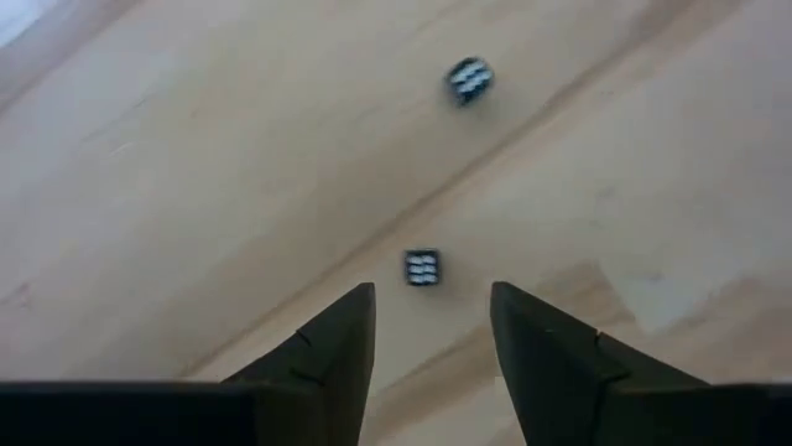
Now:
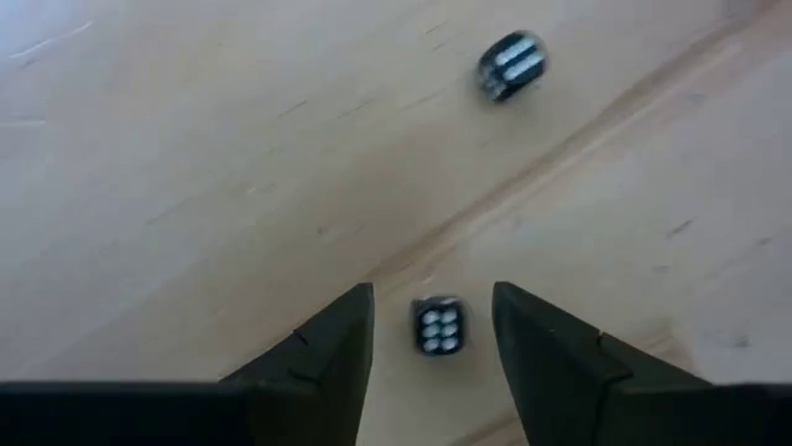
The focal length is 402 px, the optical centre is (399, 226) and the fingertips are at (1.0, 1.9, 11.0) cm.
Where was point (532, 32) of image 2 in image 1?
[481, 57]
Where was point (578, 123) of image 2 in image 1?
[522, 118]
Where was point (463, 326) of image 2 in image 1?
[439, 265]
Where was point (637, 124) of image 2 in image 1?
[568, 117]
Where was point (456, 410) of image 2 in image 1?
[437, 325]
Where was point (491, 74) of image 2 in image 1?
[453, 88]
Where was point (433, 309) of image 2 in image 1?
[417, 254]
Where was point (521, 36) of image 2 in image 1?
[473, 60]
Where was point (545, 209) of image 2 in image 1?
[501, 182]
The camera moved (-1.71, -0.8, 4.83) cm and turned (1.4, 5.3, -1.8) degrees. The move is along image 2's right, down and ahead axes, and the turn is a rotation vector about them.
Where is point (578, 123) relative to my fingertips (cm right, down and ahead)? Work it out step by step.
Match in image 1: (522, 118)
Lens distortion: small
Corrected for the turn = (522, 118) rotated by (-1.4, -5.3, 1.8) degrees = (485, 134)
Parallax in x = 485 - 578 = -93 px
Pixels from centre = 485 - 399 = 86 px
Depth = (focal length * move right - pixels from centre * move ahead) / parallax = (402 * (-1.71) - 86 * 4.83) / (-93) = (-687.42 - 415.38) / (-93) = -1102.8 / (-93) = 11.9 cm
Right of the camera = (x - centre x) * depth / focal length = (578 - 399) * 11.9 / 402 = 5.3 cm
Down from the camera = (y - centre y) * depth / focal length = (123 - 226) * 11.9 / 402 = -3.0 cm
From the fingertips = (right, down, depth) - fingertips = (5.3, -3.0, 11.9) - (1.0, 1.9, 11.0) = (4.3, -4.9, 0.9) cm
Between the fingers? no
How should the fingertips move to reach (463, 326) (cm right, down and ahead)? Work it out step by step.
Match in image 1: (439, 265)
Lens distortion: small
Corrected for the turn = (439, 265) rotated by (-1.4, -5.3, 1.8) degrees = (400, 275)
Parallax in x = 400 - 463 = -63 px
Pixels from centre = 400 - 399 = 1 px
Depth = (focal length * move right - pixels from centre * move ahead) / parallax = (402 * (-1.71) - 1 * 4.83) / (-63) = (-687.42 - 4.83) / (-63) = -692.25 / (-63) = 11.0 cm
Right of the camera = (x - centre x) * depth / focal length = (463 - 399) * 11.0 / 402 = 1.8 cm
Down from the camera = (y - centre y) * depth / focal length = (326 - 226) * 11.0 / 402 = 2.7 cm
From the fingertips = (right, down, depth) - fingertips = (1.8, 2.7, 11.0) - (1.0, 1.9, 11.0) = (0.8, 0.8, 0.0) cm
Between the fingers? yes
